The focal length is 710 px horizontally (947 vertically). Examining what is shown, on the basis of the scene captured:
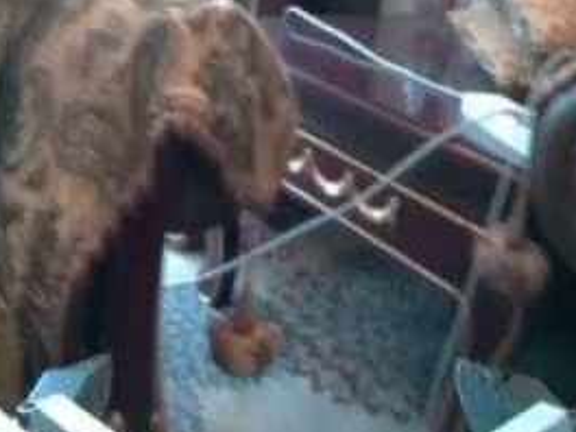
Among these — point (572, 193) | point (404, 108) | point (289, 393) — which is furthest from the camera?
point (289, 393)

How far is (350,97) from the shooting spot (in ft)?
4.223

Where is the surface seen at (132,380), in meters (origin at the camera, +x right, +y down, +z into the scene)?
(-0.182, 0.142, 0.827)

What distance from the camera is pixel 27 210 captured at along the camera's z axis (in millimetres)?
743

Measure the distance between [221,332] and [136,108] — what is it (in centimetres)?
30.3

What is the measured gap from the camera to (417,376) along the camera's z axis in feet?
5.365

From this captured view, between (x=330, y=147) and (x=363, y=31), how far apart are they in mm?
445

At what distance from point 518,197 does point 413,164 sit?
0.656 ft

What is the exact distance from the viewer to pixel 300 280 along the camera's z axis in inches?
75.68

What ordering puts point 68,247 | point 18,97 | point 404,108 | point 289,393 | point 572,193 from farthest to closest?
1. point 289,393
2. point 404,108
3. point 572,193
4. point 18,97
5. point 68,247

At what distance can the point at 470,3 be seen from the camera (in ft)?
5.290

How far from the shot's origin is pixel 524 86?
132.0 cm

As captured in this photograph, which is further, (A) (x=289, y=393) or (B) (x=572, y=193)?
(A) (x=289, y=393)

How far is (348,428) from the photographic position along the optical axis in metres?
1.470

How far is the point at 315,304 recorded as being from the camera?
1.840 metres

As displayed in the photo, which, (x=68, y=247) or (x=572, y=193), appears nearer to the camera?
(x=68, y=247)

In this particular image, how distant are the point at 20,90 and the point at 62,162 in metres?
0.109

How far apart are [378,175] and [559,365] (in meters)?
0.376

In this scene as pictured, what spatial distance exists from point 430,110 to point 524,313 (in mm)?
335

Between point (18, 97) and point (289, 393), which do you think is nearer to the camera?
point (18, 97)

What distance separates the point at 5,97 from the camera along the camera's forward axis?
0.795m

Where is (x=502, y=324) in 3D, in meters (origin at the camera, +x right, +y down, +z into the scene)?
(0.314, 0.116, 1.076)

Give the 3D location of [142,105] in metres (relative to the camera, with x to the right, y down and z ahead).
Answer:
(-0.148, -0.085, 0.712)
